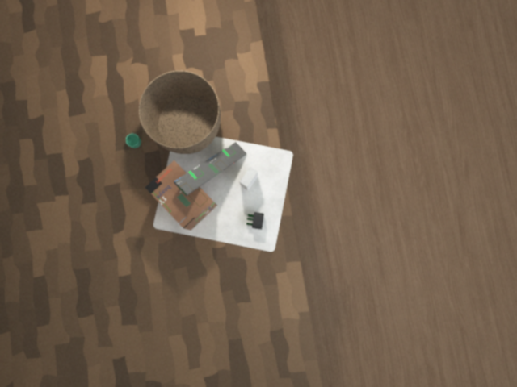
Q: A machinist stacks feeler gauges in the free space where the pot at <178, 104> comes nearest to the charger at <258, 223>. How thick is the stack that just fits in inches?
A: 8
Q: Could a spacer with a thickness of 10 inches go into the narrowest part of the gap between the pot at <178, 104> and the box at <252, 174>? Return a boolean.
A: false
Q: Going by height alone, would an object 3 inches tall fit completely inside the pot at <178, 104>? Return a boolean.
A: true
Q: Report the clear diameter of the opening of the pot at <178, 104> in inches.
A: 7
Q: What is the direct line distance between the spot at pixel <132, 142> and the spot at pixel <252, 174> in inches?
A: 13
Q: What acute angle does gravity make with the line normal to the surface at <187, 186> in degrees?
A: 37
